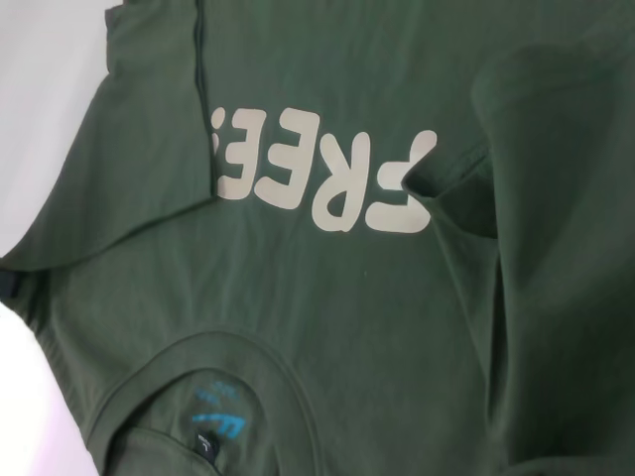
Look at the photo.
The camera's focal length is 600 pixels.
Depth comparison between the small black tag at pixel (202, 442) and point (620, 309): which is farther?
the small black tag at pixel (202, 442)
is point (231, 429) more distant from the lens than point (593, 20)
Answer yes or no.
yes
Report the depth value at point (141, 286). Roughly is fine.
392 millimetres
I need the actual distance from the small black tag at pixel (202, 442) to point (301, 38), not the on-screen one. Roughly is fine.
234 millimetres
